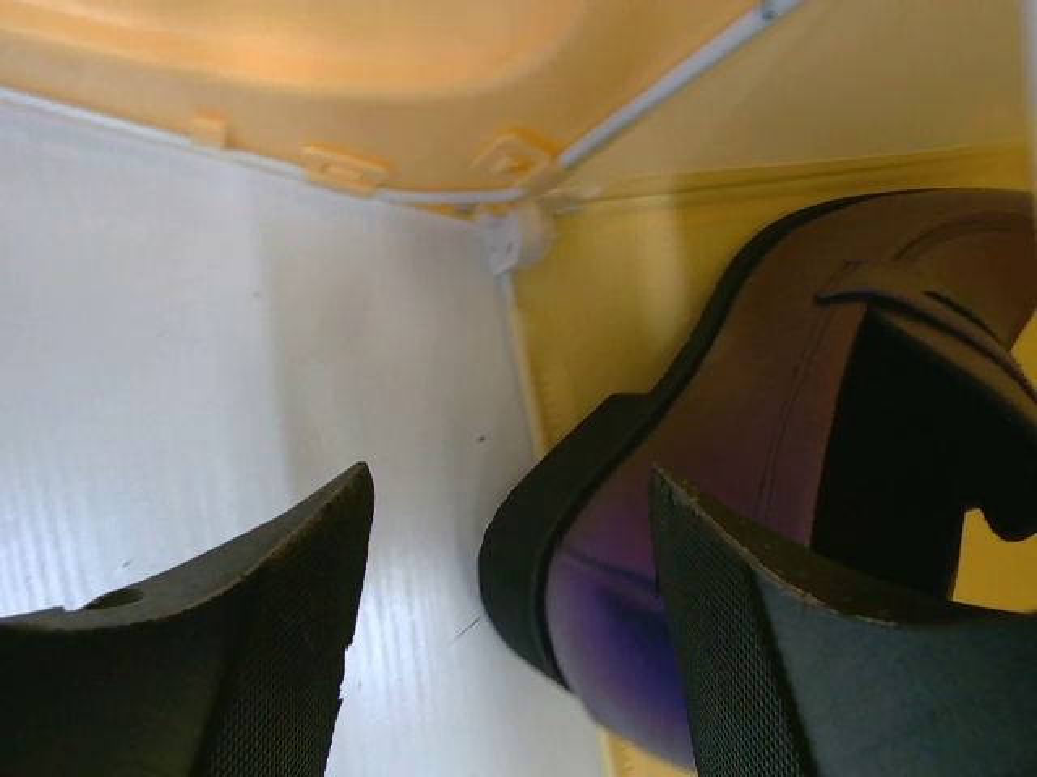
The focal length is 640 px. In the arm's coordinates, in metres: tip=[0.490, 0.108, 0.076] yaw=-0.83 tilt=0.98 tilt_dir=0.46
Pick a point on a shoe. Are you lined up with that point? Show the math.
Shoe: at (768, 413)
Going straight down, the gripper lands at: (436, 465)
Gap right in the image ≈ 0.074 m
Gap up in the image ≈ 0.015 m
Image right, in the arm's axes = (cos(yaw), sin(yaw)) = (cos(-0.83), sin(-0.83)) = (0.675, -0.738)
Image up, in the arm's axes = (-sin(yaw), cos(yaw)) = (0.738, 0.675)
Move = gap right · image right + gap up · image up = 0.074 · (0.675, -0.738) + 0.015 · (0.738, 0.675) = (0.061, -0.044) m
Target = tip + move = (0.490, 0.108) + (0.061, -0.044) = (0.551, 0.064) m
Distance to move = √(0.061² + (-0.044)²) = 0.075 m
Lined up (within 0.02 m)? 0.075 ≥ 0.02, so no
